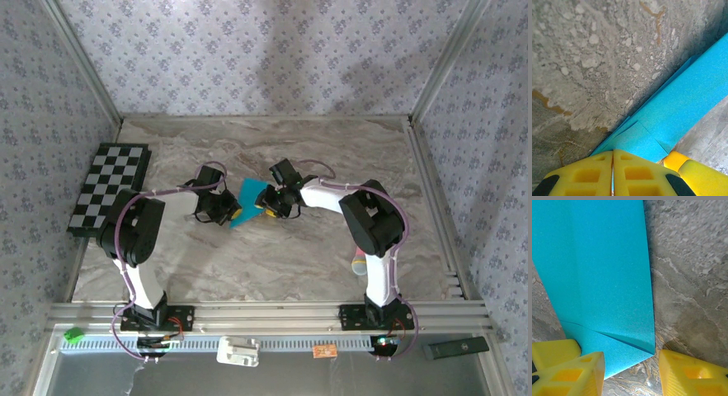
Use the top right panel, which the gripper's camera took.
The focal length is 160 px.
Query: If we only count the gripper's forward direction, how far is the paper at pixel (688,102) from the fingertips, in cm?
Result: 3.0 cm
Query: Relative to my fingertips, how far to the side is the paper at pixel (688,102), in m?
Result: 0.053 m right
